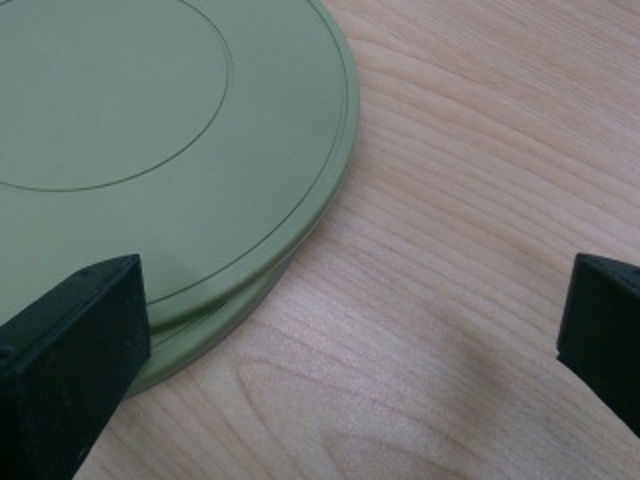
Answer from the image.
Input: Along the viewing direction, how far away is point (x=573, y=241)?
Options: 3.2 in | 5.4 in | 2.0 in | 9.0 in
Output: 5.4 in
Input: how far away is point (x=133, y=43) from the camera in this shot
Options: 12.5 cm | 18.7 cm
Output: 12.5 cm
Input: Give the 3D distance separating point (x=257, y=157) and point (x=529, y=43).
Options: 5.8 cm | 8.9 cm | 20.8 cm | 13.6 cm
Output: 13.6 cm
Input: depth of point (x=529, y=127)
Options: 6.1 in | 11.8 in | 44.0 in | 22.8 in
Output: 6.1 in
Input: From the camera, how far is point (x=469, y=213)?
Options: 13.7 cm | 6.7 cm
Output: 13.7 cm
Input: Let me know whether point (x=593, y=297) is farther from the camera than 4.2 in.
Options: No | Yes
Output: No
